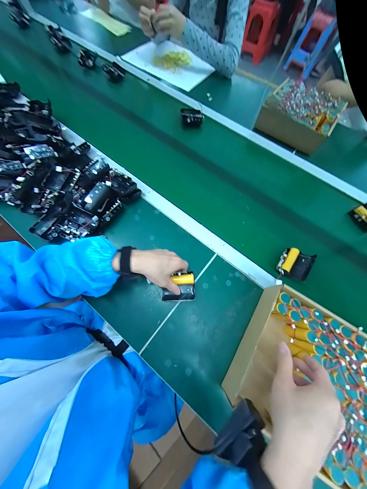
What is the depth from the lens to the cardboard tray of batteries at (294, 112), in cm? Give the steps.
Edge pixels: (265, 100), (331, 133)
True size parallel to the image plane ≈ 26.7 cm
Apparent size = √((331 − 265)² + (133 − 100)²) = 74 px
Focal length ≈ 160 px
Depth = focal length × true size ÷ apparent size = 160 × 26.7 ÷ 74 = 57.7 cm
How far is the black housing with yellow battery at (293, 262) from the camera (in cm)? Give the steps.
Edge pixels: (279, 258), (310, 270)
True size parallel to the image plane ≈ 8.5 cm
Apparent size = √((310 − 279)² + (270 − 258)²) = 33 px
Depth = focal length × true size ÷ apparent size = 160 × 8.5 ÷ 33 = 41.2 cm
